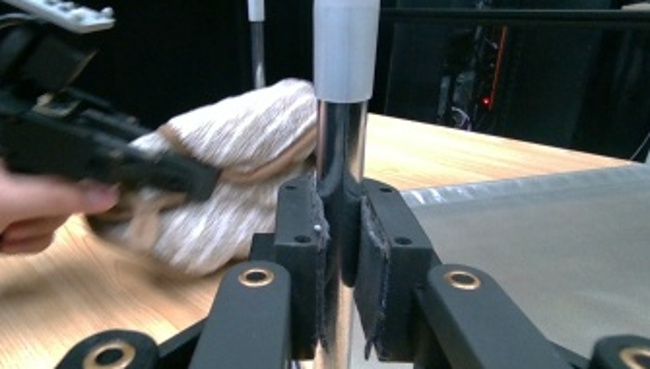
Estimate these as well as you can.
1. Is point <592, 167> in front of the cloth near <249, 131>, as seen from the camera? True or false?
False.
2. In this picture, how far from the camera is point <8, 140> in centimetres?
21.2 cm.
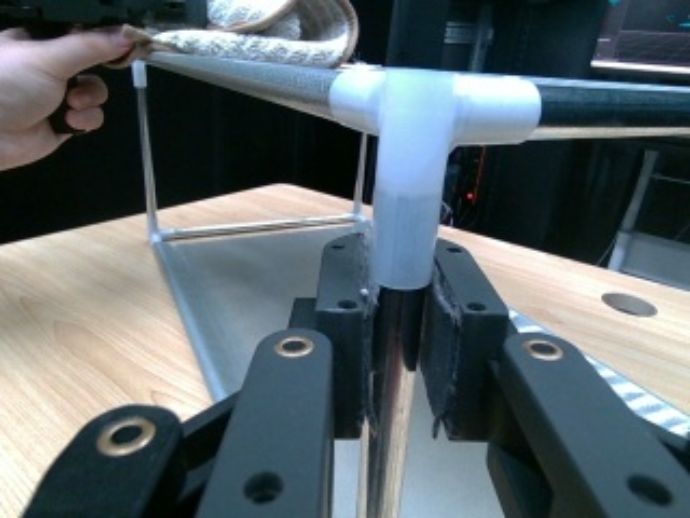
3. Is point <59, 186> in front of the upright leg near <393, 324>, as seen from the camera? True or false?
False.
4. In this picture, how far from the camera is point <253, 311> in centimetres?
40.1 cm.
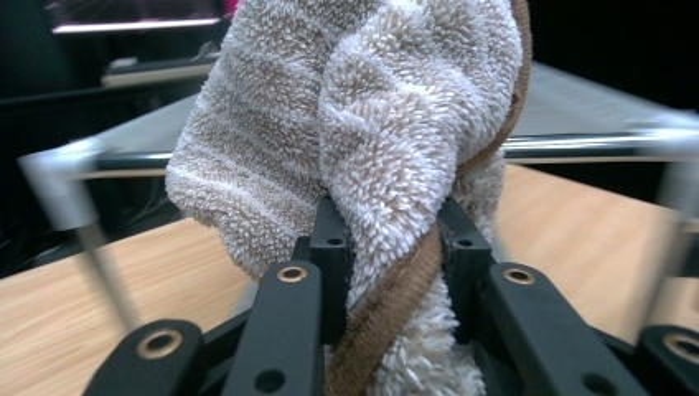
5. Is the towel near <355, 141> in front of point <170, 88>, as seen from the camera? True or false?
True.
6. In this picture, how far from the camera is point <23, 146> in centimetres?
135.3 cm.
